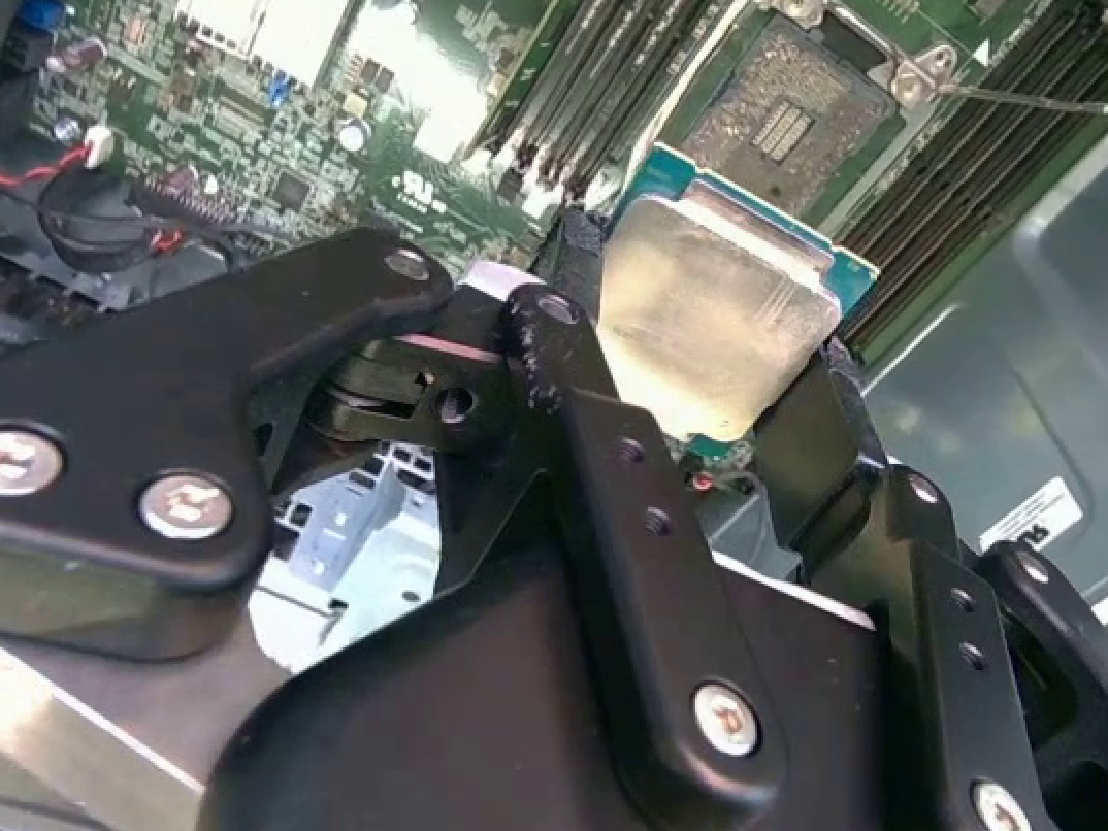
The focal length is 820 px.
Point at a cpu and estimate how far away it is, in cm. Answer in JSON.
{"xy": [719, 291], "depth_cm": 13.9}
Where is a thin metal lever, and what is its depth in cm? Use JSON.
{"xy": [1049, 102], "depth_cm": 25.9}
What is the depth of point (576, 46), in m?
0.256
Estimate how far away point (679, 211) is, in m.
0.132
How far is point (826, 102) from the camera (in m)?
0.265
